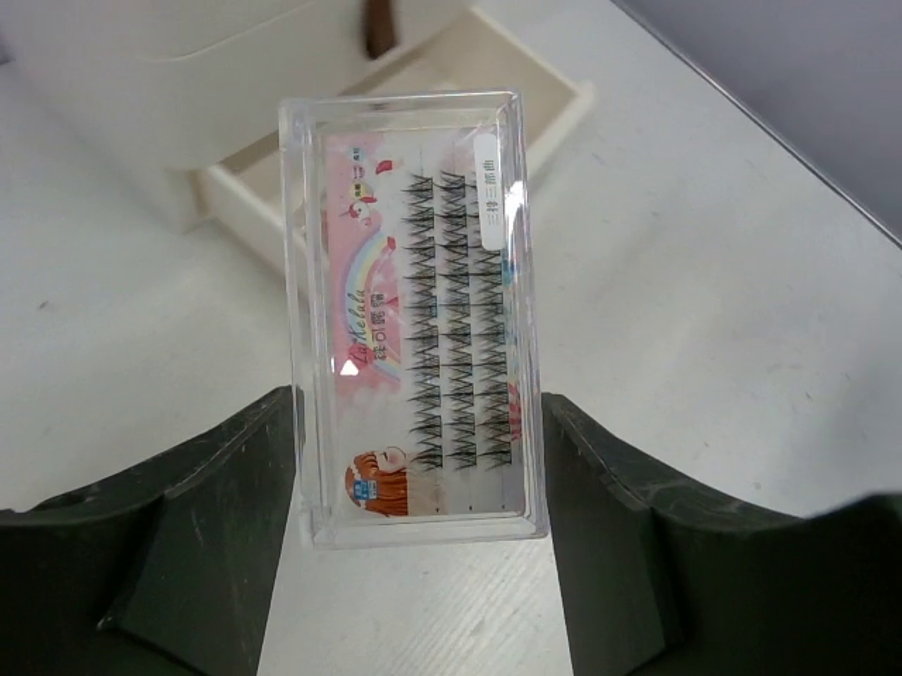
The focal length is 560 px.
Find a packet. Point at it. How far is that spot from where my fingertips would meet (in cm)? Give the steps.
Where the fingertips would meet: at (420, 405), depth ~ 14.9 cm
Packet: at (415, 310), depth ~ 13.6 cm
Forward = object depth - fingertip depth = 13.6 - 14.9 = -1.3 cm
Right of the fingertips ~ -0.1 cm
Down from the fingertips ~ -2.5 cm
Straight-line distance = sqrt(forward**2 + right**2 + down**2) = sqrt((-1.3)**2 + (-0.1)**2 + (-2.5)**2) = 2.8 cm
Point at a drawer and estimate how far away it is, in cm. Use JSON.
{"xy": [565, 99], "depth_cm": 41.1}
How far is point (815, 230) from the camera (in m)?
0.52
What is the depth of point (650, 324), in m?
0.43
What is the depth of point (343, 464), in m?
0.13
